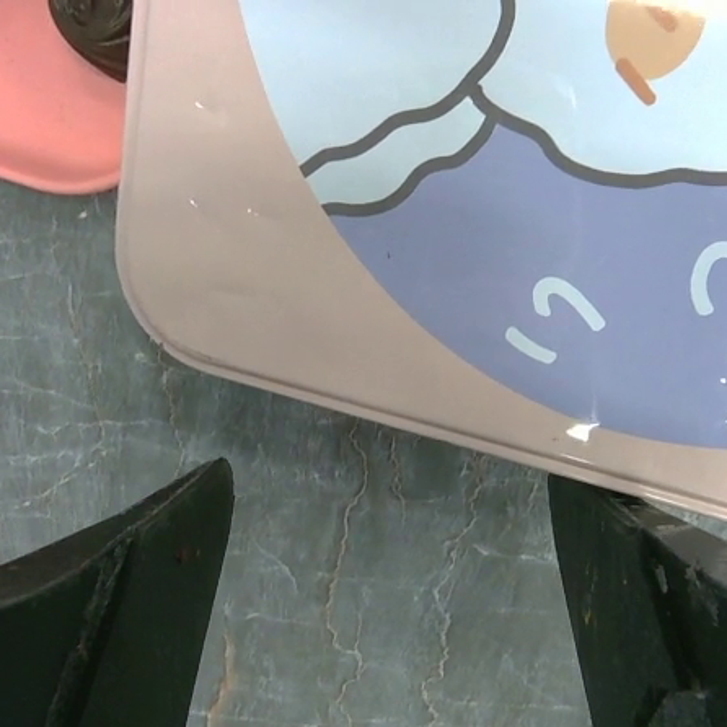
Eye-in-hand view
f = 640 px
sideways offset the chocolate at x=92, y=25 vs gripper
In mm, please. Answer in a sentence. I'd say 65 millimetres to the left.
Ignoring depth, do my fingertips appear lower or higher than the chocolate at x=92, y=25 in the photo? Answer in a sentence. The fingertips are lower in the photo.
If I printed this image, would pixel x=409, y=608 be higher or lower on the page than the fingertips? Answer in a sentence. In the image, pixel x=409, y=608 appears lower than the fingertips.
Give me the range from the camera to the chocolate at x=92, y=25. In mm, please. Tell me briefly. 137 millimetres.
